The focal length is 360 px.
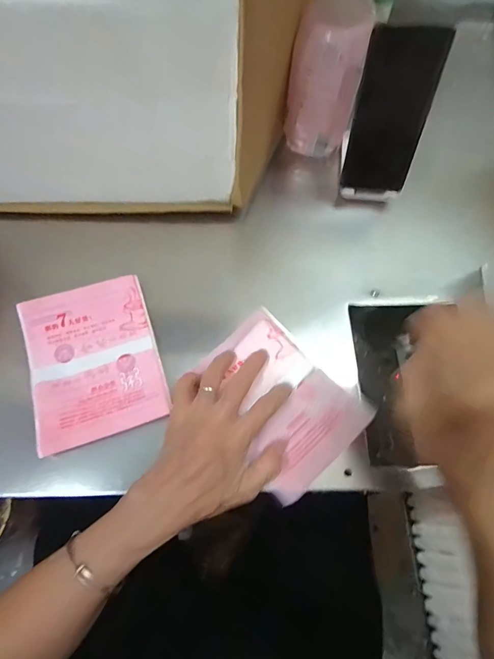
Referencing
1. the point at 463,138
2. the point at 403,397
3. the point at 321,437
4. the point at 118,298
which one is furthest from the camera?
the point at 463,138

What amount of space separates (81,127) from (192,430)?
0.495 meters

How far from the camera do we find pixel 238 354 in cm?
38.5

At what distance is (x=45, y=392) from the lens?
35.5 cm

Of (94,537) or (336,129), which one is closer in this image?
(94,537)

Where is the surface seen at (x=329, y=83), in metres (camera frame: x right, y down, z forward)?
(0.091, -0.272, 0.400)

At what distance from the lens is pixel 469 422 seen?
9.35 inches

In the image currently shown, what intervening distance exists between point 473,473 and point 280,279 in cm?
34.0

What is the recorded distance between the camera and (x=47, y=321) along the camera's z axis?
37.8 cm

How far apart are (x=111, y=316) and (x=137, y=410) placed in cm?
10.8

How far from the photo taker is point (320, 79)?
0.397m

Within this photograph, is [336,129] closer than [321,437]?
No

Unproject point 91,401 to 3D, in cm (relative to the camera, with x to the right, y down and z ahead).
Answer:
(-15.3, 7.1, 35.5)

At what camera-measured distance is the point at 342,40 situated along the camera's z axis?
367 millimetres

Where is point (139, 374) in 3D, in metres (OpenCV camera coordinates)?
(-0.110, 0.046, 0.368)

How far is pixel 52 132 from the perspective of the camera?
1.709 feet

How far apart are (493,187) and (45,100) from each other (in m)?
0.609

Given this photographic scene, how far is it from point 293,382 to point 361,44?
353 millimetres

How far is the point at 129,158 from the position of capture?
60.7cm

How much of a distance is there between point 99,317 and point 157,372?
0.091m

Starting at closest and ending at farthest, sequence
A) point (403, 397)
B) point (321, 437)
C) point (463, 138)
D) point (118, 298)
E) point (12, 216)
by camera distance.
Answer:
point (403, 397), point (321, 437), point (118, 298), point (12, 216), point (463, 138)

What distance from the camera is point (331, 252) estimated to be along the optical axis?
484 millimetres

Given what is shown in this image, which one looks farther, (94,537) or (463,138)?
(463,138)
